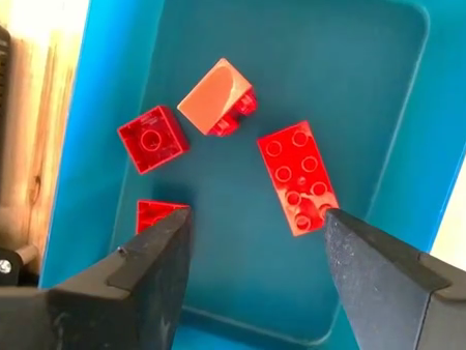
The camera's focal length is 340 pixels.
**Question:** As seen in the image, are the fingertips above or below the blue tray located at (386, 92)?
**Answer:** below

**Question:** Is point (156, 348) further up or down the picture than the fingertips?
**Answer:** down

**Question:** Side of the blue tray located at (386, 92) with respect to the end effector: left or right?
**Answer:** right

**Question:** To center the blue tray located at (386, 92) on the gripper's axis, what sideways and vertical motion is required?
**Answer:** 0.086 m right, 0.027 m up

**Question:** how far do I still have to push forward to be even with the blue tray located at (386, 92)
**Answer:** 0.118 m

